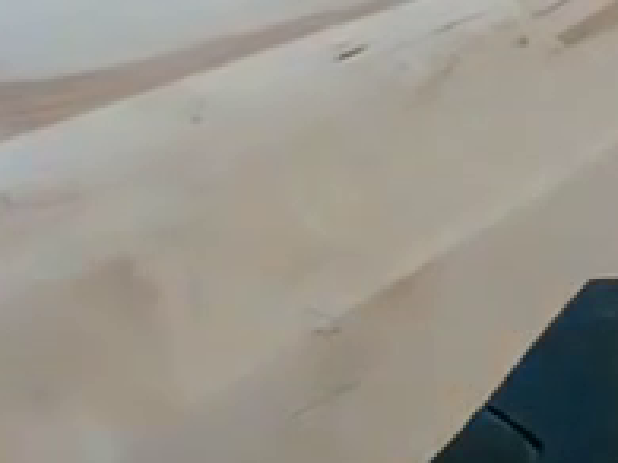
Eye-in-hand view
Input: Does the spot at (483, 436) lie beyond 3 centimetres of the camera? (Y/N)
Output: Y
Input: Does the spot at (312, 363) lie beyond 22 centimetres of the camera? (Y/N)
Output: Y
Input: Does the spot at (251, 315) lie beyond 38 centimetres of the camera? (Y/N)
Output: N
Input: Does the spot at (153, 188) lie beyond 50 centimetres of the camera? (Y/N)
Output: N
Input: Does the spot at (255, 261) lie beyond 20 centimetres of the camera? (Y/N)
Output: Y
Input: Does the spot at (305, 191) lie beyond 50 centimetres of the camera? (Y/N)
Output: N
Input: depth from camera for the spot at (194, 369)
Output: The depth is 26.5 centimetres.
